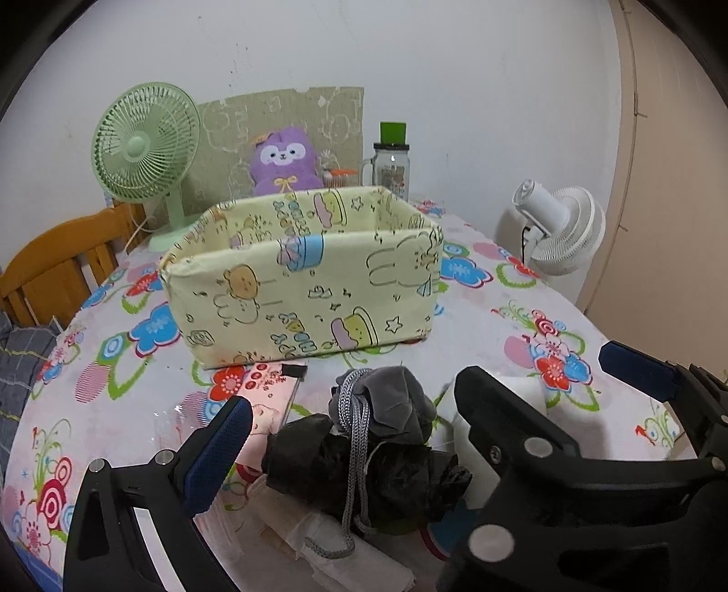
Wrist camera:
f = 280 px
Q: Along the viewing direction, how far away is point (386,485) in centimetres? No need to be exact. Reply in plain English.
A: About 11 centimetres.
Q: How far from the camera would you say point (257,530) is in centimetres? No need to be exact. Reply in plain English.
A: 11 centimetres, roughly.
Q: closer one? point (511,127) / point (316,290)
Reply in plain English.
A: The closer one is point (316,290).
Q: Depth reading at point (232,344) in centimetres? No need to be exact. Reply in plain English.
A: That's 18 centimetres.
Q: What is the distance between point (316,290) and point (386,485), measured point to point in centimetres? No need to be exact. Reply in plain English.
A: The distance is about 12 centimetres.
